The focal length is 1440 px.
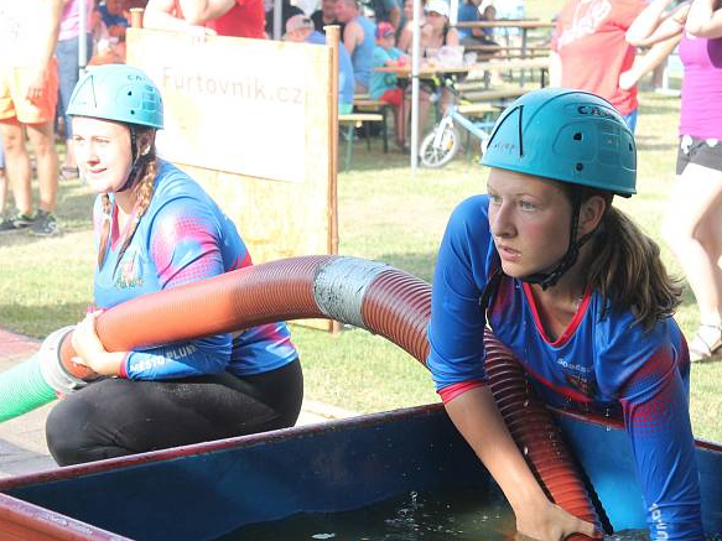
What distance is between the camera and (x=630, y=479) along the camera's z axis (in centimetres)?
386

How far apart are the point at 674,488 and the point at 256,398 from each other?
161 cm

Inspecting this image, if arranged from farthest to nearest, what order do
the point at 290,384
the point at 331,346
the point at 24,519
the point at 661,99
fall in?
the point at 661,99, the point at 331,346, the point at 290,384, the point at 24,519

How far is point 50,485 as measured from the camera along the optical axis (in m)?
3.21

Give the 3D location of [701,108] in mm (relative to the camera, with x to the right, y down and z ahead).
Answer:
(1808, -862, 7668)

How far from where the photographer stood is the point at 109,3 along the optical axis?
19863 millimetres

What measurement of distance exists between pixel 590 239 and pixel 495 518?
3.33ft

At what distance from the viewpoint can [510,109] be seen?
11.2ft

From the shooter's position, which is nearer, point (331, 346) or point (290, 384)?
point (290, 384)

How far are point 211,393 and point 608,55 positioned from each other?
18.3 ft

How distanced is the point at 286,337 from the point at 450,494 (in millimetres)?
916

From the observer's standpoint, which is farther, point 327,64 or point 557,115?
point 327,64

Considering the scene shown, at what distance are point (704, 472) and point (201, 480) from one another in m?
1.30

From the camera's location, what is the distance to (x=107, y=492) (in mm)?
3358

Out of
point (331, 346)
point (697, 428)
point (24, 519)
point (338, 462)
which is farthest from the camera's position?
point (331, 346)

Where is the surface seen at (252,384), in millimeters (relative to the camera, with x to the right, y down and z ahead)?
(-349, 365, 4591)

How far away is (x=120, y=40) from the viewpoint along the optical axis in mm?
15947

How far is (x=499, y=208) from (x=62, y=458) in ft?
5.74

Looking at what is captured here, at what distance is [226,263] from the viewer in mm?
4572

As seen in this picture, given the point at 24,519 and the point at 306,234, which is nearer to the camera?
the point at 24,519

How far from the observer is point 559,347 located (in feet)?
11.5

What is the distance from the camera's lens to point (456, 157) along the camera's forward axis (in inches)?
656

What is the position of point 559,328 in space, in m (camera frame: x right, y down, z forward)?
(0.49, 0.14, 3.53)
